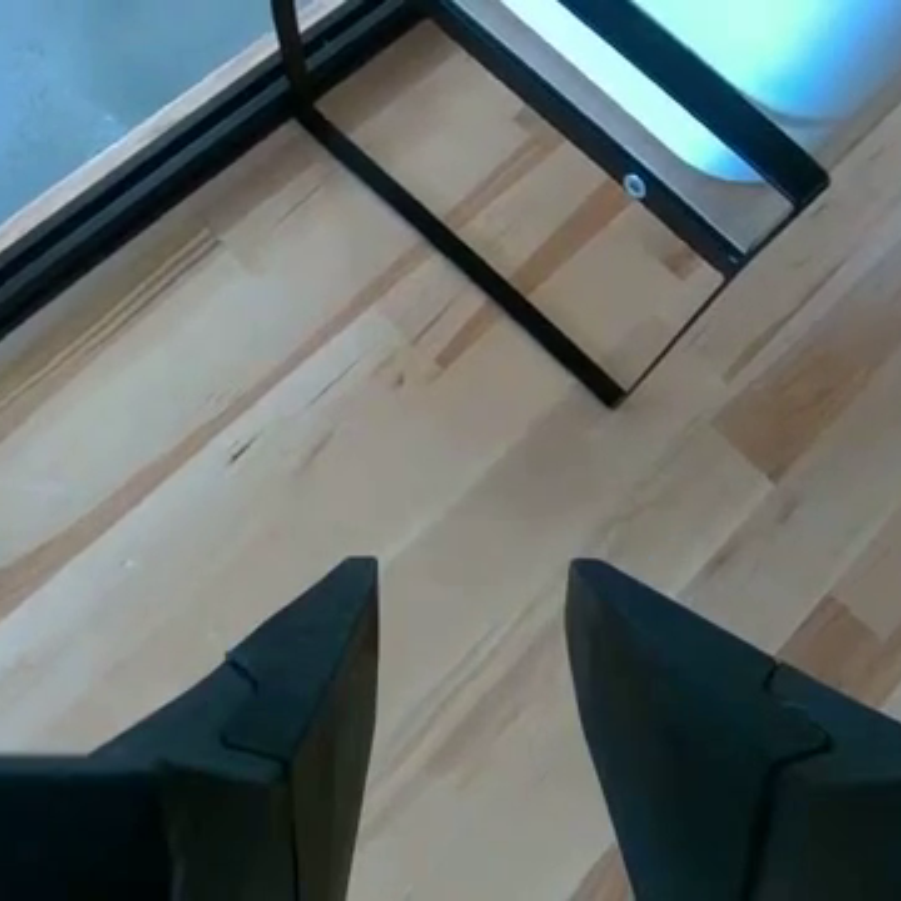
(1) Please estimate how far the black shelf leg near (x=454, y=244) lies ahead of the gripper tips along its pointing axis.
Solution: Approximately 28.5 cm
